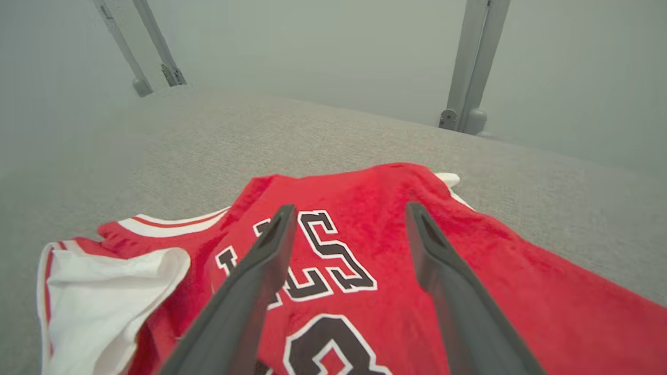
The camera depth at the spot at (622, 228) is 21.7 centimetres.
The spot at (139, 313) lies at roughly 16.3 centimetres from the camera.
The direct distance between the spot at (139, 313) and the spot at (378, 354) works out to 14.2 centimetres.
